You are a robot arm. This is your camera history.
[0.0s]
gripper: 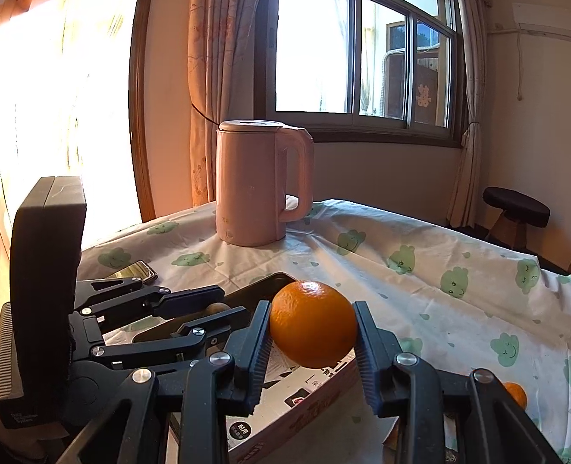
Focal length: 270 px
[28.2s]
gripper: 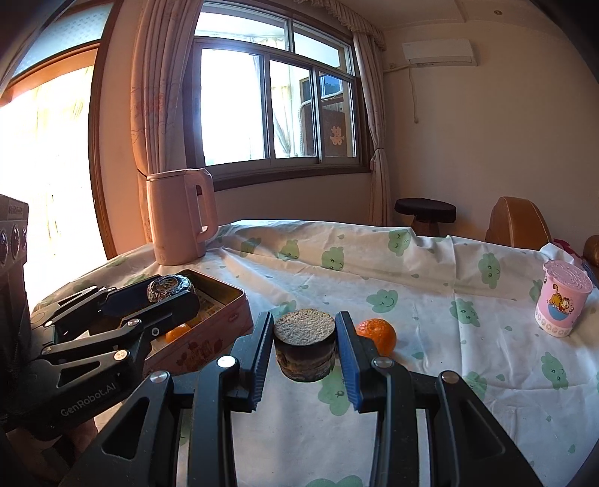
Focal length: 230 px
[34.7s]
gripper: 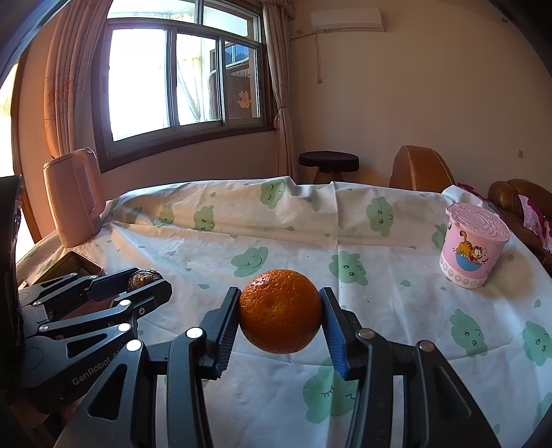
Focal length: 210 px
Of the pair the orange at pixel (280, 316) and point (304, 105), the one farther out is point (304, 105).
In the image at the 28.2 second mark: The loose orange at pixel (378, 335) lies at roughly 21 cm from the camera.
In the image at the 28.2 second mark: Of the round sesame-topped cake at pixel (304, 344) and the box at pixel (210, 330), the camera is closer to the round sesame-topped cake.
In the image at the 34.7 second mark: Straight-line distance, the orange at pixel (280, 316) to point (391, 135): 236 cm.
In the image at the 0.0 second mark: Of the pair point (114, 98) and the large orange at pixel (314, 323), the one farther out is point (114, 98).
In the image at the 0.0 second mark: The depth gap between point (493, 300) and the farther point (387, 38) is 104 cm.
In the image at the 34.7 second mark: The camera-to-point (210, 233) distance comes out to 33 cm.
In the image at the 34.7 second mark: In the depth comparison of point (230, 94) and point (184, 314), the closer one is point (184, 314).
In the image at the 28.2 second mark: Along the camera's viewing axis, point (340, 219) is 206 cm out.
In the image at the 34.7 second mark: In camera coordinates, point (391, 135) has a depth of 181 cm.
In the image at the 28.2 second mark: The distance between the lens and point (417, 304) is 29 cm.
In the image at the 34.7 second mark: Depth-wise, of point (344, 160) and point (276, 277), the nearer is point (276, 277).
